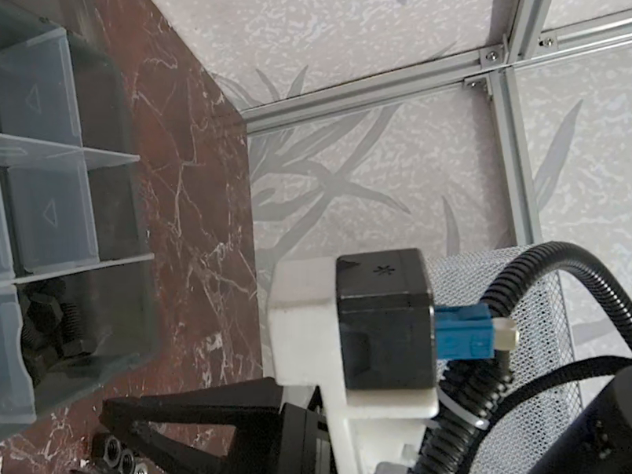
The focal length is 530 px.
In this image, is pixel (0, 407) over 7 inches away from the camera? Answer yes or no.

yes

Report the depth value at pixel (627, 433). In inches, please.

6.6 inches

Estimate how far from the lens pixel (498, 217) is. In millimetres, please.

817 millimetres

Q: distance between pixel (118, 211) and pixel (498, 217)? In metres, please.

0.594 metres

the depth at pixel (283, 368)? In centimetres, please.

14.8 centimetres

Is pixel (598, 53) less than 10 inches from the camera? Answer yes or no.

no

